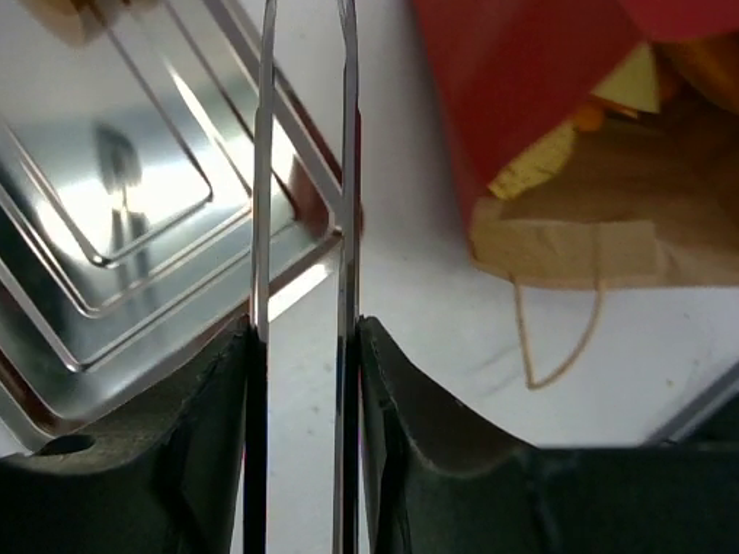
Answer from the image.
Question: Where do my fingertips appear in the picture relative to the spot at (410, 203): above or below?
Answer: The fingertips appear below the spot at (410, 203) in the picture.

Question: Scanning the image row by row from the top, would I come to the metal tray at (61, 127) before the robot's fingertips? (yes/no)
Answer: Yes.

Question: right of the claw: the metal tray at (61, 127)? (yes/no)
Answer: no

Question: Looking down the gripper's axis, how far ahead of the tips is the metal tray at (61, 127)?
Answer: Something like 18.8 centimetres.

